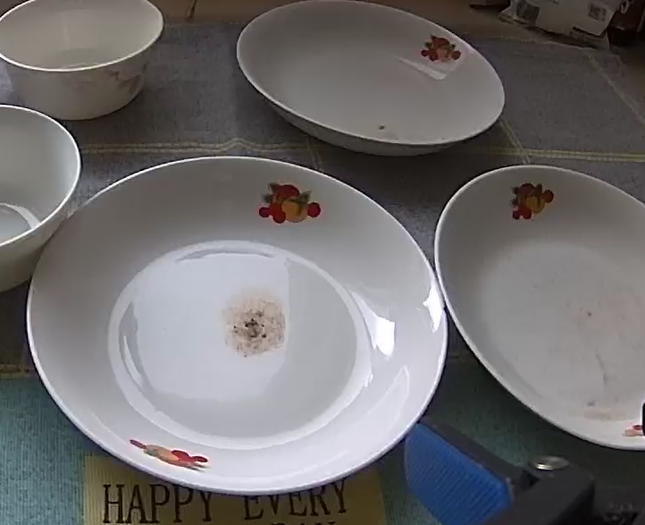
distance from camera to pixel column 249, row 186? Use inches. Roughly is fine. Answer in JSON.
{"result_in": 13}

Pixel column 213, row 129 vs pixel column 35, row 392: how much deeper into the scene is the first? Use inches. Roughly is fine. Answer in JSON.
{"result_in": 6}

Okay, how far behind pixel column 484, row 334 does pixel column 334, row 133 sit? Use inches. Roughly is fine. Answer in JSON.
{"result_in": 2}

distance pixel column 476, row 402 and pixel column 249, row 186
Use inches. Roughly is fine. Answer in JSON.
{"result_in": 6}

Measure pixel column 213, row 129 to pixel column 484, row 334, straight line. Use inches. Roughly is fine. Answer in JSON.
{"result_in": 8}

